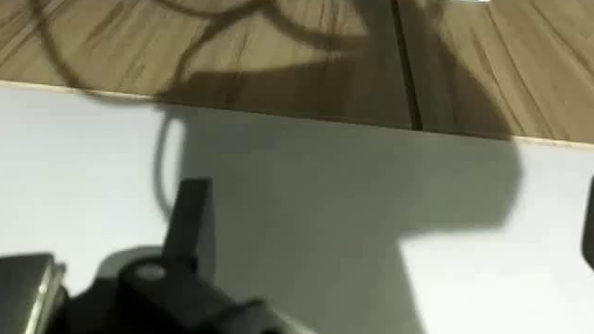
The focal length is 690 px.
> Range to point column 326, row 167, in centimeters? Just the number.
59
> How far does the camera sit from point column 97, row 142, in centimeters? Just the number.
59
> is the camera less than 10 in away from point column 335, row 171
no
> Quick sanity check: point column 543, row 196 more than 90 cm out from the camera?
no
